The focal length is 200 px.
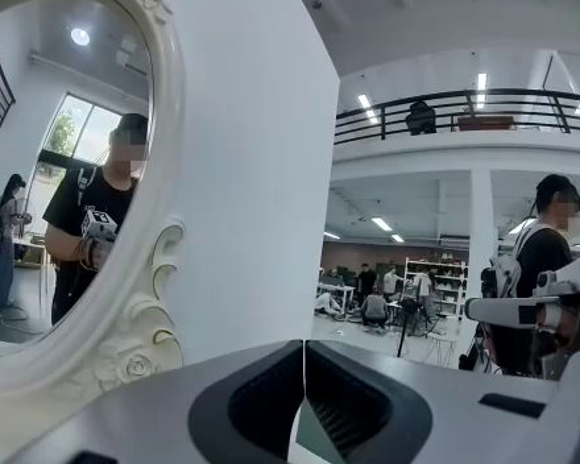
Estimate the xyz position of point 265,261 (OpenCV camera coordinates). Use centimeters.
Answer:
(-6.2, 7.4, 49.3)

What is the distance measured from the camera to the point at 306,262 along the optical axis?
2.113 feet

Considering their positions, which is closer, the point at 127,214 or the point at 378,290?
the point at 127,214

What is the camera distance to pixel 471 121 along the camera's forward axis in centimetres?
185.1

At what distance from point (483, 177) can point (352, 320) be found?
3.720 meters

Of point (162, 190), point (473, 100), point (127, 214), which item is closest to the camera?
point (127, 214)

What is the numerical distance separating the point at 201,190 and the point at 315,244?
43.9cm

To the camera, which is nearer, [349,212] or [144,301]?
[144,301]

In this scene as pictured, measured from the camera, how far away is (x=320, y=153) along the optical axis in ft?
2.315

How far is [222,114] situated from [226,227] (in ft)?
0.771

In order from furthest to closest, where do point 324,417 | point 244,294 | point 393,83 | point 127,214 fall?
point 393,83 > point 244,294 > point 127,214 > point 324,417

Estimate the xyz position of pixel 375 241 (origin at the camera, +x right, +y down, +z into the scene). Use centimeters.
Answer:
(204.0, 22.8, 449.2)

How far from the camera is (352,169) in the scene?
2727mm

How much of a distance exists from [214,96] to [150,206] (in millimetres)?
255

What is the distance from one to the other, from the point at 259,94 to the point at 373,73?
5.047 m

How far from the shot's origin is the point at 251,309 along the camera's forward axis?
0.451 meters

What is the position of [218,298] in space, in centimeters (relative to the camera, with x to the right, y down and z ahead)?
(-14.7, 13.3, 38.1)

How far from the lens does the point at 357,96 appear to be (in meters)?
4.418

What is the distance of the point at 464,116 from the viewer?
199.6cm

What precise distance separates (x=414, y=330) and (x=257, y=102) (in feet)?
13.563

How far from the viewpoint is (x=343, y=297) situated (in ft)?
14.513

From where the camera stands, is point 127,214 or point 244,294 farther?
point 244,294

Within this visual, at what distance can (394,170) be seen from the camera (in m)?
2.323
